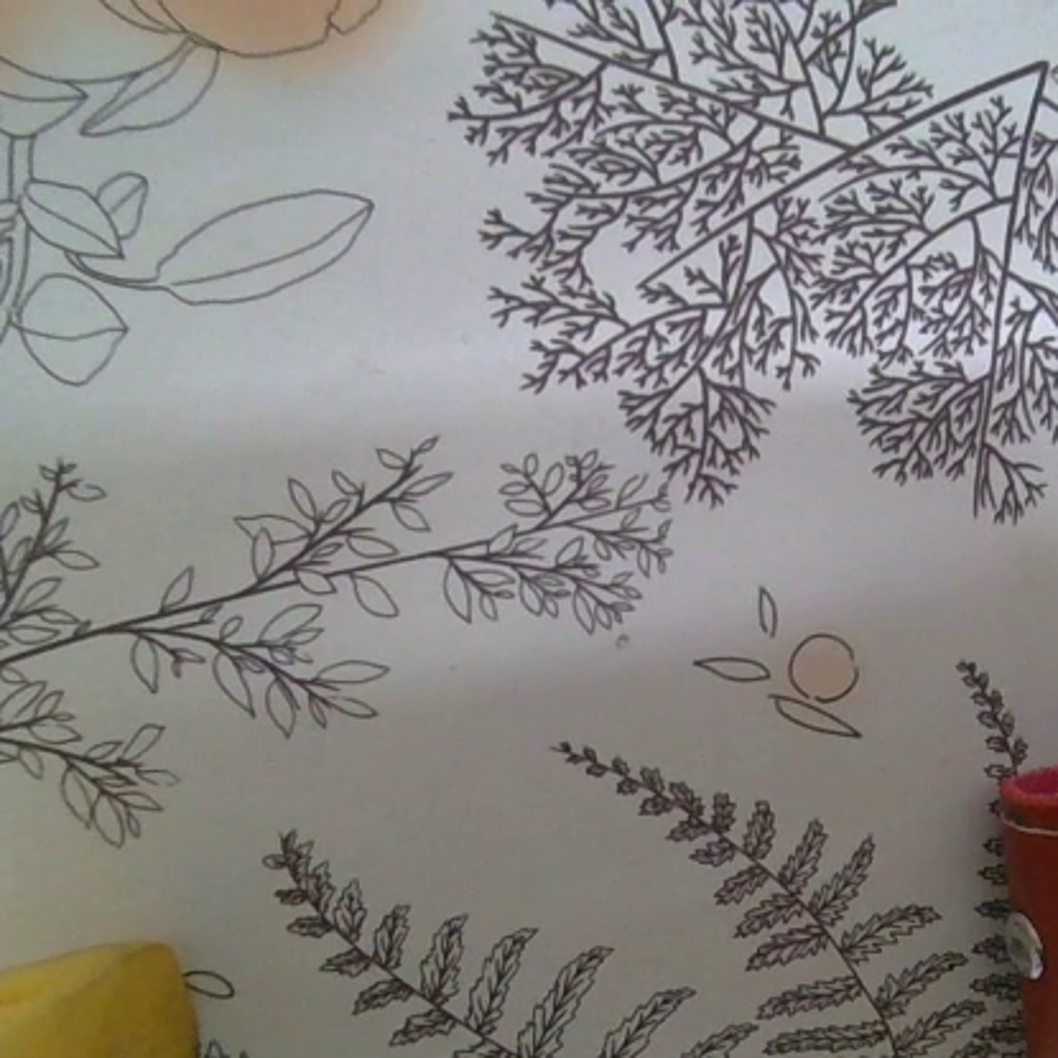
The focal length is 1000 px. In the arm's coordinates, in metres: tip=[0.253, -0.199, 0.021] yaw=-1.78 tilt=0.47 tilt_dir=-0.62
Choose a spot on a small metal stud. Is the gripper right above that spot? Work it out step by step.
Small metal stud: pixel (1031, 952)
Going straight down, the gripper lands at: (658, 945)
Gap right in the image ~ 0.036 m
Gap up in the image ~ -0.001 m
Image right, in the arm's axes = (cos(yaw), sin(yaw)) = (cos(-1.78), sin(-1.78)) = (-0.208, -0.978)
Image up, in the arm's axes = (-sin(yaw), cos(yaw)) = (0.978, -0.208)
Move = gap right * image right + gap up * image up = 0.036 * (-0.208, -0.978) + (-0.001) * (0.978, -0.208) = (-0.008, -0.035) m
Target = tip + move = (0.253, -0.199) + (-0.008, -0.035) = (0.245, -0.234) m
Length of the move = sqrt((-0.008)**2 + (-0.035)**2) = 0.036 m
Lined up (within 0.02 m)? 0.036 >= 0.02, so no
